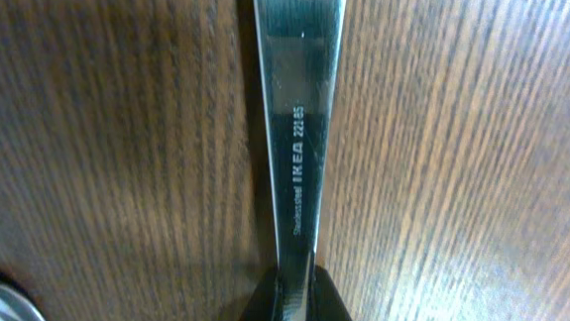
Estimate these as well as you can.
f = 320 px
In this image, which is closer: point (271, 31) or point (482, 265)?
point (271, 31)

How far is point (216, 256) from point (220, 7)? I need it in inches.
2.6

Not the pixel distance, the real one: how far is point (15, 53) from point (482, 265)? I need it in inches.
5.1

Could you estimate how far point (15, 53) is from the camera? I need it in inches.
2.8

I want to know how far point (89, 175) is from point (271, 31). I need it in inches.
2.3

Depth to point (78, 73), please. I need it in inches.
2.8

